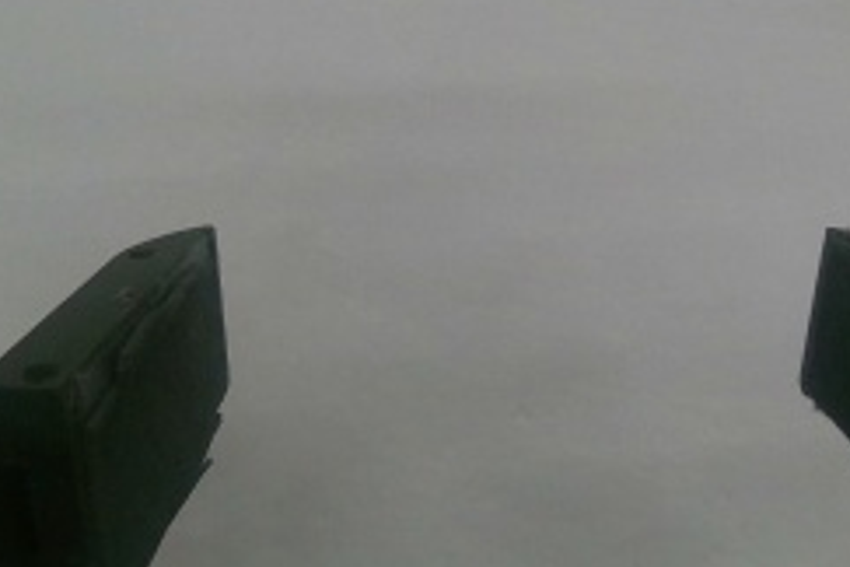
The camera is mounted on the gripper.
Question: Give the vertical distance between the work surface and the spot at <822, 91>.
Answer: roughly 0.0 centimeters

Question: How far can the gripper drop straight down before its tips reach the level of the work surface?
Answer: roughly 2.4 centimeters

